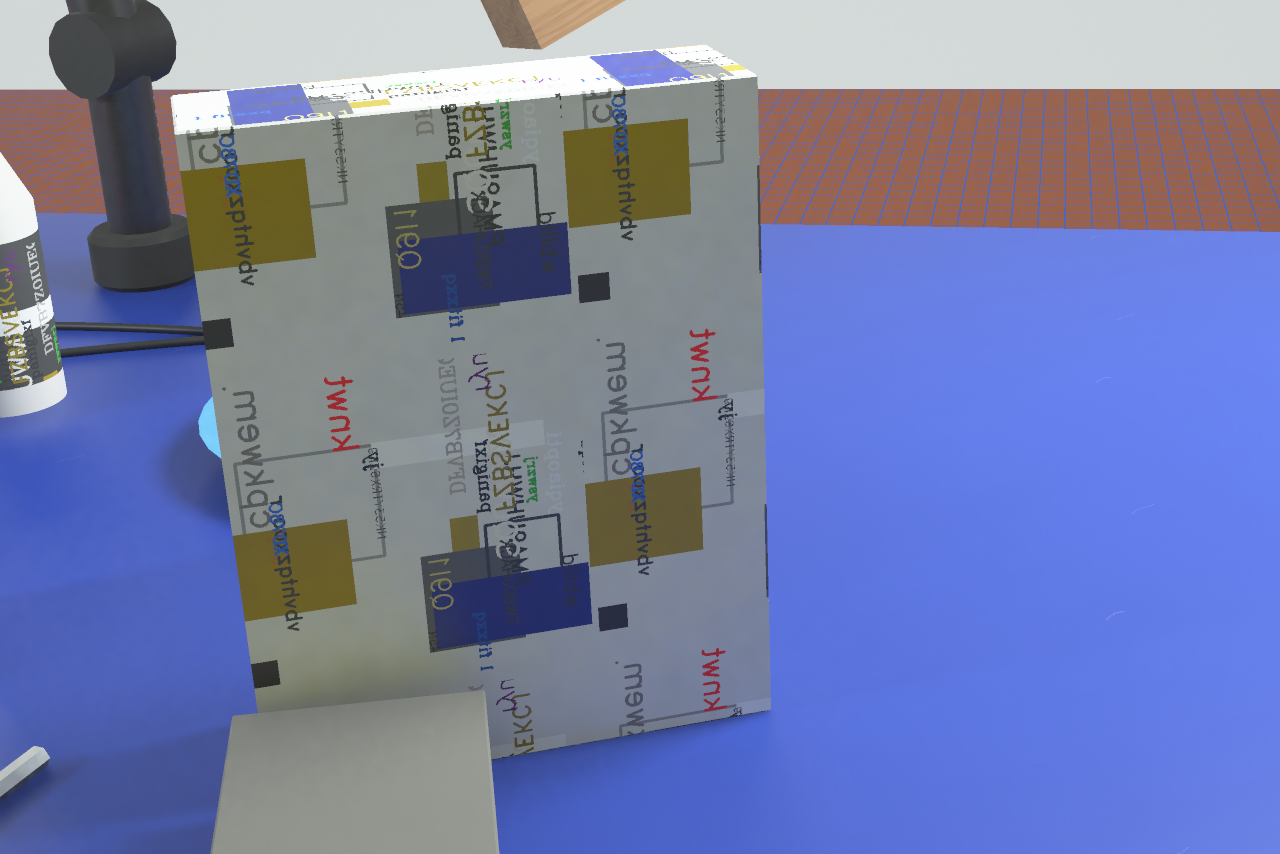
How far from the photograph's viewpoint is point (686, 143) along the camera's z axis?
578 millimetres

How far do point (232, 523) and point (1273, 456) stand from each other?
50.0cm

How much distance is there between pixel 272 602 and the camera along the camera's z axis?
0.598 m

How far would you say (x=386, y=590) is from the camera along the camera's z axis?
1.992ft

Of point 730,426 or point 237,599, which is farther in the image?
point 237,599

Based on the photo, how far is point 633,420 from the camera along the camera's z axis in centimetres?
60.8

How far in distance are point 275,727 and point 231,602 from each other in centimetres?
17.9

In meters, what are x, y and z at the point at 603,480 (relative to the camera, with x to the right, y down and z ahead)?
(-0.012, 0.018, 0.613)

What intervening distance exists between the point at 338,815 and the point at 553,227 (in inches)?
7.52

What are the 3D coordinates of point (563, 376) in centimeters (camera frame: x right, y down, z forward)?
(-2.5, -1.6, 59.6)

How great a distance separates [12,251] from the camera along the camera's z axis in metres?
0.946

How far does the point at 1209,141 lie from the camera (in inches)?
171.58

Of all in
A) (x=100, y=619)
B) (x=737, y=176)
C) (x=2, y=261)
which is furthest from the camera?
(x=2, y=261)

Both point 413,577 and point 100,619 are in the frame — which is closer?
point 413,577

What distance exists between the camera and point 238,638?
0.733 m

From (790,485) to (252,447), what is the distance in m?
0.330

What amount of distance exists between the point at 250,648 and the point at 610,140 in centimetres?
20.3

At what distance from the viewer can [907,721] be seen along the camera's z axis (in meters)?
0.653

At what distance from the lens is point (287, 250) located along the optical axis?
21.97 inches

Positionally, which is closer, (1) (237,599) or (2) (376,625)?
(2) (376,625)

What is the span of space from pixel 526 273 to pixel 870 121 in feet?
13.904

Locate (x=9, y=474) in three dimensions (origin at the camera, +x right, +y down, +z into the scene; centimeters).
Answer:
(-30.9, 2.3, 90.0)

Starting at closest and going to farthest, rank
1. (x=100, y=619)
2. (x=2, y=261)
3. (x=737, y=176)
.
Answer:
1. (x=737, y=176)
2. (x=100, y=619)
3. (x=2, y=261)
